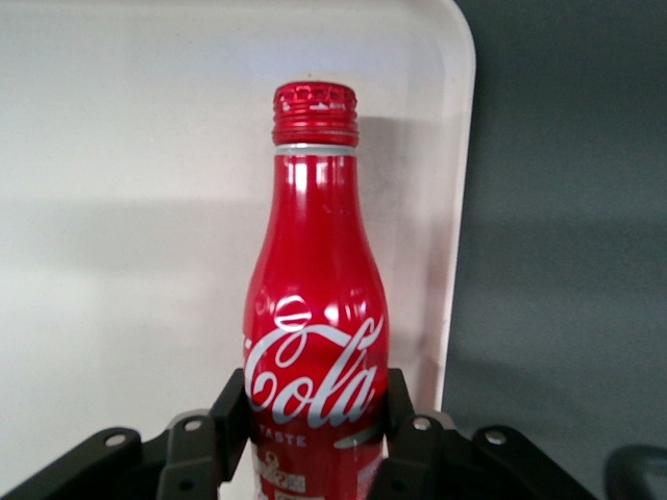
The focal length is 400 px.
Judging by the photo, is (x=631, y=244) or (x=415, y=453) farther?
(x=631, y=244)

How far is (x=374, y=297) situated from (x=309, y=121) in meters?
0.056

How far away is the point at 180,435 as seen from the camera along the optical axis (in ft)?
0.335

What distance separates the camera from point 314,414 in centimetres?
11.9

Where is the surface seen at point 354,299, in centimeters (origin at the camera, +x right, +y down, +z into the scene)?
(0.5, 1.4, 11.9)

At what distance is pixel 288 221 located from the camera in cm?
12.1

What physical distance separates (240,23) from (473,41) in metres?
0.096

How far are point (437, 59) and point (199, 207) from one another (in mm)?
120

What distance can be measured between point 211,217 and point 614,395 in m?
0.197

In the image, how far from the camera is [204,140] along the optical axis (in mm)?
176

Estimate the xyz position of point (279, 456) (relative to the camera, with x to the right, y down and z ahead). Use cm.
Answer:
(-1.8, 6.4, 12.4)

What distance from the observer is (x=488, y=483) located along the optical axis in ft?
0.304

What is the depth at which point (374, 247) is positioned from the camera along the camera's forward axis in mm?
176

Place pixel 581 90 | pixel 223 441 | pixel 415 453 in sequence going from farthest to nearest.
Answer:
pixel 581 90, pixel 223 441, pixel 415 453

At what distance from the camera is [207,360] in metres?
0.192

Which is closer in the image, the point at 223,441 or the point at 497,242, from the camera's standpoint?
the point at 223,441

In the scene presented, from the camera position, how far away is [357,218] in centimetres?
12.6

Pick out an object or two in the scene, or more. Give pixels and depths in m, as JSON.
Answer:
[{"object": "coke bottle", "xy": [316, 323], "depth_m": 0.116}]
